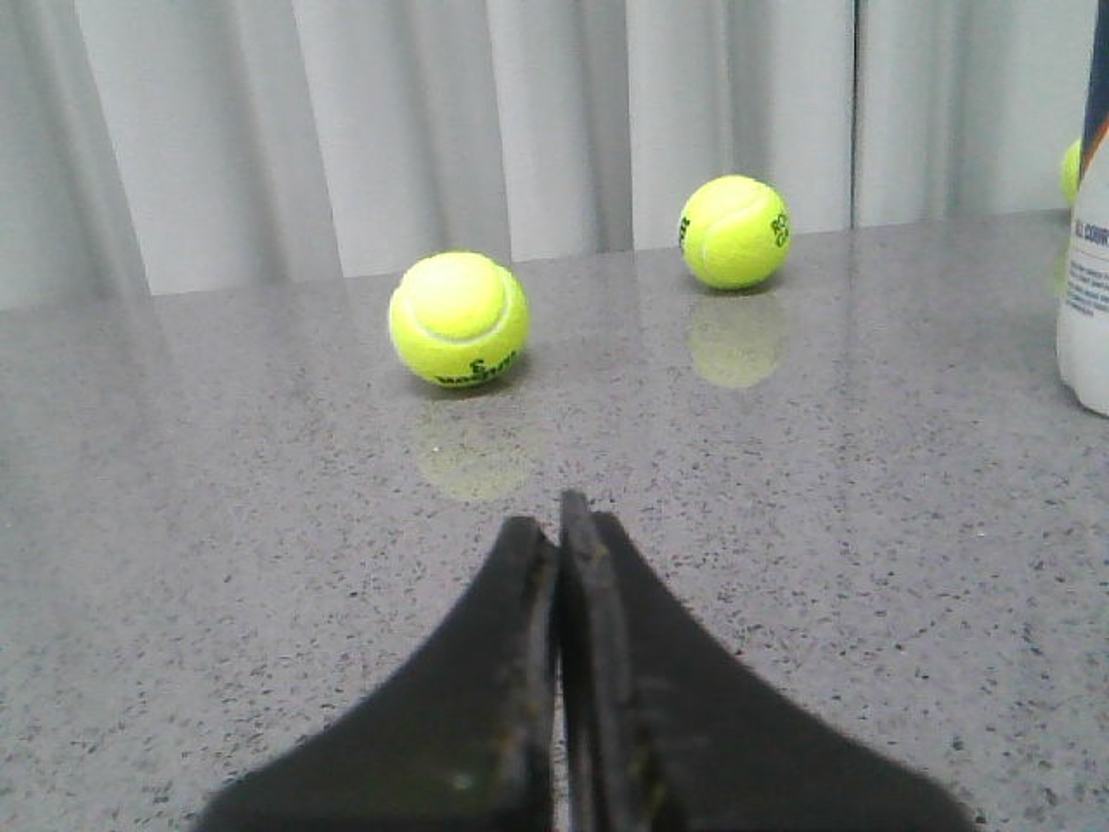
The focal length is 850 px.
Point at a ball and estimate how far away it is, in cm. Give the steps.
Location: (460, 319)
Edge pixels: (389, 319), (529, 319)
Apparent size = 529 - 389 = 140 px
Actual size: about 6.9 cm
Distance from the camera = focal length * actual size / apparent size = 850 * 6.9 / 140 = 41.9 cm
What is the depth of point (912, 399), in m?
0.363
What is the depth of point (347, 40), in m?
0.605
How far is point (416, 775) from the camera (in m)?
0.060
